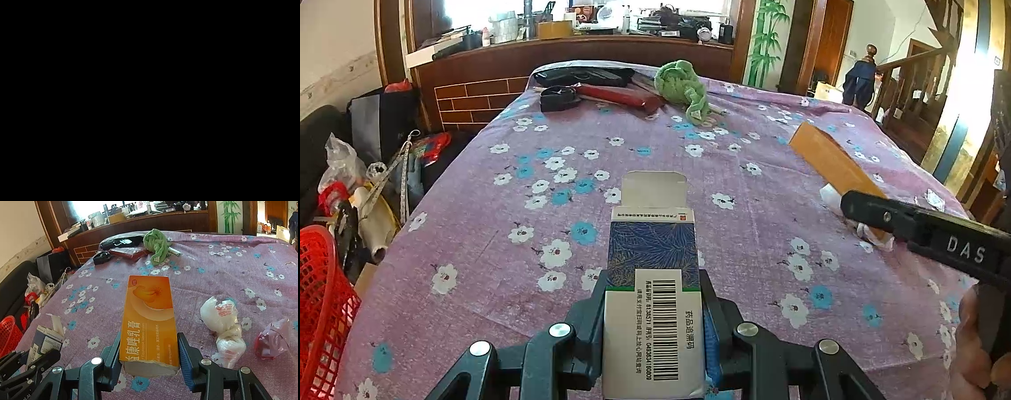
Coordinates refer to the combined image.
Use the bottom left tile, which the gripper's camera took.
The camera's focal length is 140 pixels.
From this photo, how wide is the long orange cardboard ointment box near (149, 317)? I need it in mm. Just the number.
45
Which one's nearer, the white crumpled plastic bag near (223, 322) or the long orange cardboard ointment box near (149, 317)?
long orange cardboard ointment box
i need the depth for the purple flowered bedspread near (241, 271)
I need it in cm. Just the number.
27.3
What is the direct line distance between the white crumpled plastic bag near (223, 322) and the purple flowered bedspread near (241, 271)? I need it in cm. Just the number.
20.1
